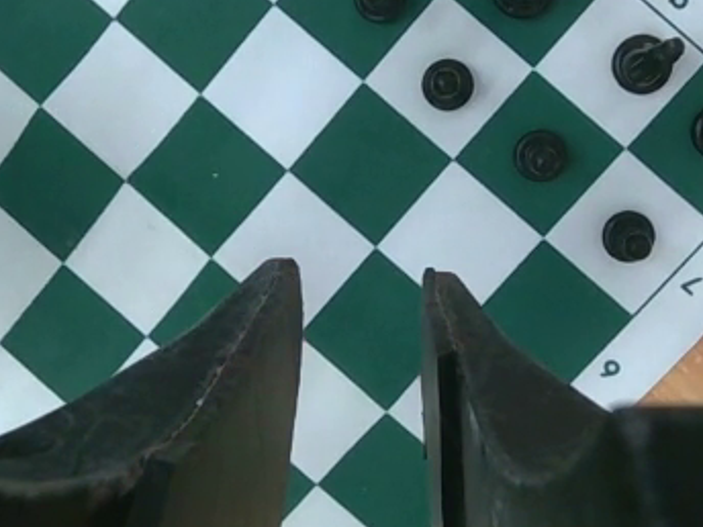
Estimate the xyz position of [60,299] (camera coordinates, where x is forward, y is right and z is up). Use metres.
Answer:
(0.298, -0.096, -0.011)

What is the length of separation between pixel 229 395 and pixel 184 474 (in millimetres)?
18

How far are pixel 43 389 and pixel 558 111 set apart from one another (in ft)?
0.634

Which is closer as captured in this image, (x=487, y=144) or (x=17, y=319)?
(x=487, y=144)

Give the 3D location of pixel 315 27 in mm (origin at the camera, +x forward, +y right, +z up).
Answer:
(269, -11, 74)

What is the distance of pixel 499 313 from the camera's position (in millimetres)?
277

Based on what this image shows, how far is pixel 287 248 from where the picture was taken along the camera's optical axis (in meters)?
0.283

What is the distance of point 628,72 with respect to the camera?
0.244 m

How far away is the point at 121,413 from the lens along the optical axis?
0.085m

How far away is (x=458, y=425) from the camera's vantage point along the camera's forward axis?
0.280 ft

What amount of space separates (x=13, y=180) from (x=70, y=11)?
0.194ft

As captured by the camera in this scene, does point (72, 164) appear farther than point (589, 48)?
Yes

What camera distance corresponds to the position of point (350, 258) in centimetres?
28.1

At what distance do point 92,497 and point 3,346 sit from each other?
271 millimetres

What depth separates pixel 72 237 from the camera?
0.293 meters

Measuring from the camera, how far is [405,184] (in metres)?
0.274

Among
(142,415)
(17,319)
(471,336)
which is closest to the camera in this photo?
(142,415)

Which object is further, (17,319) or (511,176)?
(17,319)

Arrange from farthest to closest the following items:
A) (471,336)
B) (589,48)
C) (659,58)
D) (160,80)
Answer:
(160,80), (589,48), (659,58), (471,336)

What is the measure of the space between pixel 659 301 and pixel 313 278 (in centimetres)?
10.8

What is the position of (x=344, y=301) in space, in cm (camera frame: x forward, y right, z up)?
(28.4, -0.2, -1.1)

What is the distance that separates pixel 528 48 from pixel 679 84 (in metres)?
0.047

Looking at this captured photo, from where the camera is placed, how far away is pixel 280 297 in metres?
0.128
